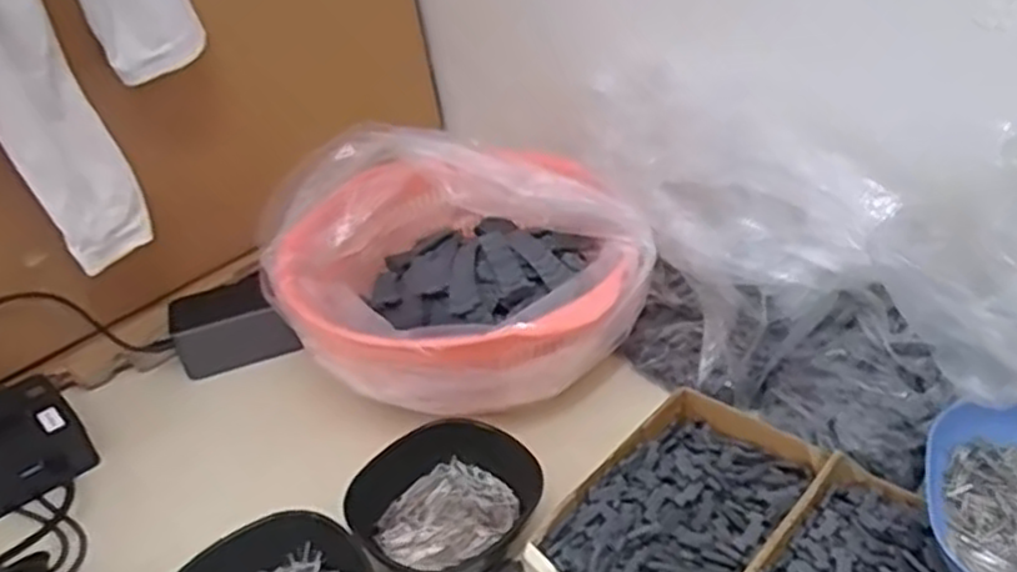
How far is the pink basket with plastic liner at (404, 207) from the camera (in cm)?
62.0
